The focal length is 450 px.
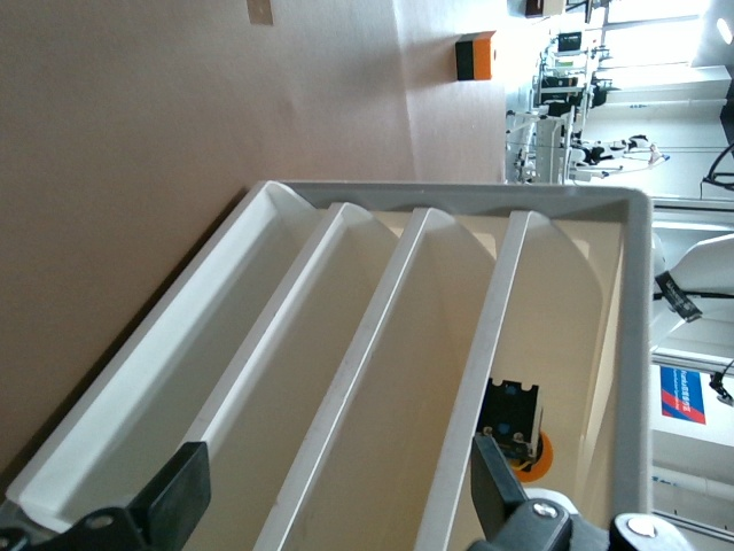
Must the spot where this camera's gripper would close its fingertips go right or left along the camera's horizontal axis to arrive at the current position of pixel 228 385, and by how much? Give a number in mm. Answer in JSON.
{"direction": "left", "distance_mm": 69}

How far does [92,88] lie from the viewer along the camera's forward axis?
9.63 inches

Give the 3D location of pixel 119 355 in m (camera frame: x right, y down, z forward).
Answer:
(-0.148, 0.044, 0.260)

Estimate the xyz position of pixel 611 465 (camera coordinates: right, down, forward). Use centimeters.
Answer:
(10.3, 7.9, 18.8)

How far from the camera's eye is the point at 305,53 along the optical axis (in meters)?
0.41

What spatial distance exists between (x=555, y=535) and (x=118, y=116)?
29.3 cm

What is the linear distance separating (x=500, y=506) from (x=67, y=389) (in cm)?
24.7

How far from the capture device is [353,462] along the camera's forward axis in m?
0.25

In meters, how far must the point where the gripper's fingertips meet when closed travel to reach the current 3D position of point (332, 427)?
0.06

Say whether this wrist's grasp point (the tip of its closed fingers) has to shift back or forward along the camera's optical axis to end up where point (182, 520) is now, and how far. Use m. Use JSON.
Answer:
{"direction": "back", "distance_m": 0.036}

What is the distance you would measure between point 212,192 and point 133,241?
0.07 metres

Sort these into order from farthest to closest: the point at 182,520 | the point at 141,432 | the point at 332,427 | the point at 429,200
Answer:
the point at 429,200
the point at 141,432
the point at 332,427
the point at 182,520

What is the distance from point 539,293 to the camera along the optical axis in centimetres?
33.2

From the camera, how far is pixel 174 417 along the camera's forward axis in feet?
0.95

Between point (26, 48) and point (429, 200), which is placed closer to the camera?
point (26, 48)

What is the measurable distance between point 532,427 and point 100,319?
10.04 inches

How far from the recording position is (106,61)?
0.819 feet

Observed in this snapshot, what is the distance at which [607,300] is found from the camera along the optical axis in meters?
0.32

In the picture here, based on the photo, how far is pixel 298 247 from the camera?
376mm

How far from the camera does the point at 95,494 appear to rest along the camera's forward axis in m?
0.24

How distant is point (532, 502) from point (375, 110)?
52.6 cm

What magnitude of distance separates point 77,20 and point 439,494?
29.6 cm

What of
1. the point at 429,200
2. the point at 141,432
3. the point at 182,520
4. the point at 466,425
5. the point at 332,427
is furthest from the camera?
the point at 429,200

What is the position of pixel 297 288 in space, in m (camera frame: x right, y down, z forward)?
(-0.048, 0.005, 0.291)

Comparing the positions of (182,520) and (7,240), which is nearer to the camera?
(182,520)

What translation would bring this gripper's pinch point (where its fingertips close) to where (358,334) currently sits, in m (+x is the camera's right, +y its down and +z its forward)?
(0.003, -0.031, 0.095)

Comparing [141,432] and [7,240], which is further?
[141,432]
